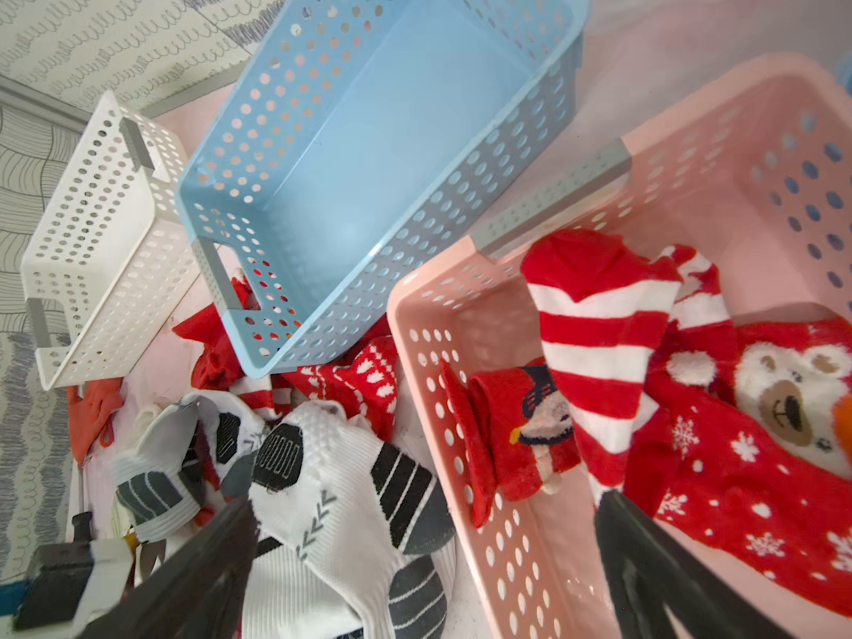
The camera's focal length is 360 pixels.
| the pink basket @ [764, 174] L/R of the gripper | Right |
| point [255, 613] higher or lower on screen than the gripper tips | Lower |
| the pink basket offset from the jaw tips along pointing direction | 0.130 m |
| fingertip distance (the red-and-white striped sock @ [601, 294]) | 0.131 m |
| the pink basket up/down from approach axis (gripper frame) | Up by 0.065 m |
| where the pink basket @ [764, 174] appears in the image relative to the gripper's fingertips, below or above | Above |
